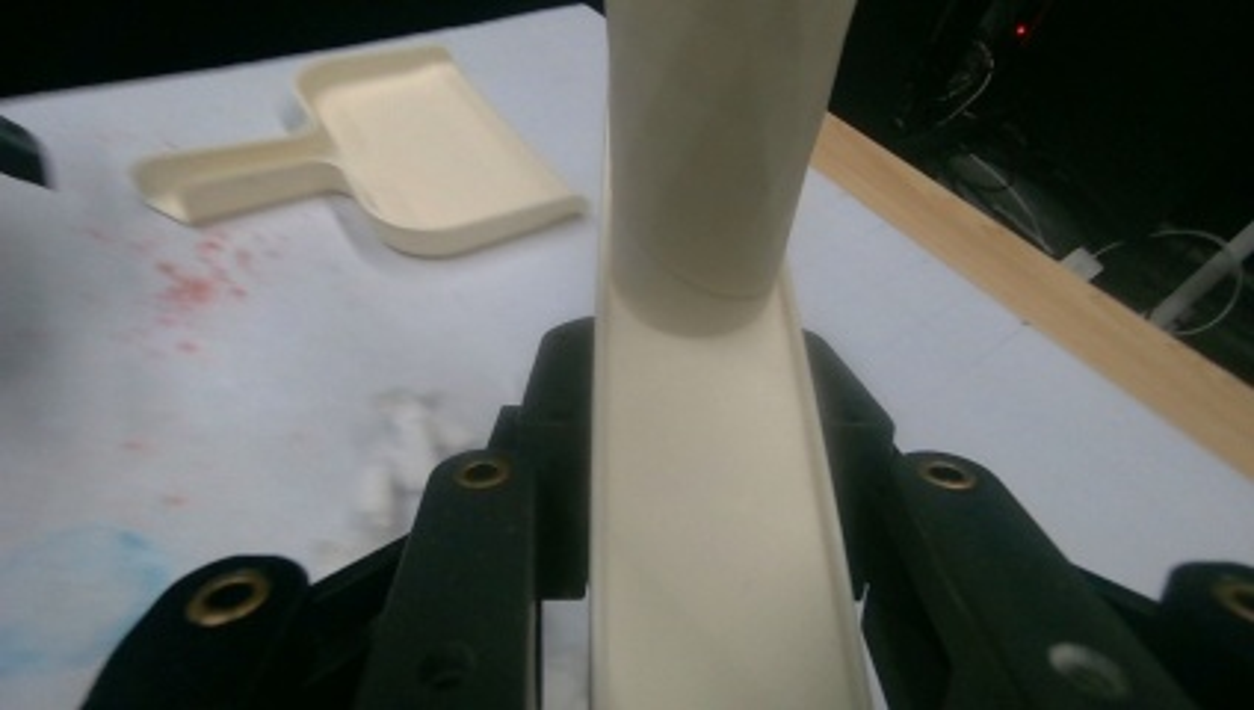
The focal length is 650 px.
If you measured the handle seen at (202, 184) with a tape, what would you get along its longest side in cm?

approx. 8.3 centimetres

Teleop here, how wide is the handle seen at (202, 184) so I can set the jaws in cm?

approx. 3.2 centimetres

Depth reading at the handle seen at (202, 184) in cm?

approx. 28.4 centimetres

